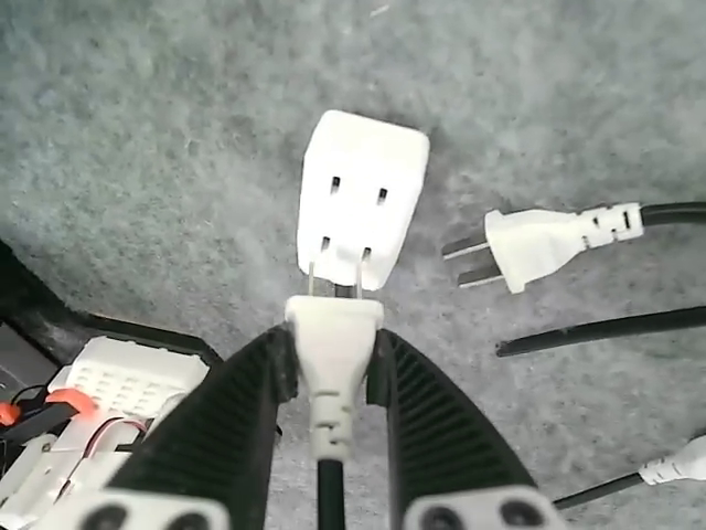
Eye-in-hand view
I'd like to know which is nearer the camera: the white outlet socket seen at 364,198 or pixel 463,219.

Should be the white outlet socket seen at 364,198.

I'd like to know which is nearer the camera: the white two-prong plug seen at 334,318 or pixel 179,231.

Should be the white two-prong plug seen at 334,318.

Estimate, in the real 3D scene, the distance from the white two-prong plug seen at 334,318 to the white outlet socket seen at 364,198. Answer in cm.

Approximately 3.4 cm.

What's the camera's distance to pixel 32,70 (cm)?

Estimated at 15.1 cm.

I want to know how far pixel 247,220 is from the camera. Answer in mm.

172 mm or so.

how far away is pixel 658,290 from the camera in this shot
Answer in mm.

Roughly 160 mm from the viewpoint.

